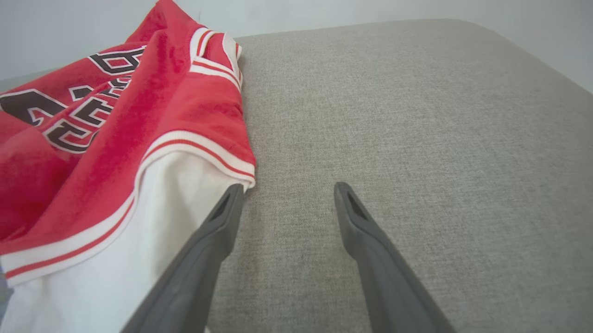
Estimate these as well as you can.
Input: camera to point 506,151 longer than camera to point 222,52?
Output: Nope
Input: whats closer to the camera point 508,161 or point 212,259
Tell me briefly.
Output: That would be point 212,259.
Input: I'd like the distance from the camera to point 123,126. (Unit: mm) Tell me briefly.
Output: 157 mm, roughly.
Input: How far is point 189,74 from where the picture was taken, in mm? Tell me briefly.
Output: About 180 mm from the camera.
Input: Depth of point 438,257 from the viewer, in mm? Tell me briefly.
Output: 113 mm.
Input: Length of the straight line joining point 189,74 and point 123,126, in mm? Tell me briefly.
Output: approx 64 mm
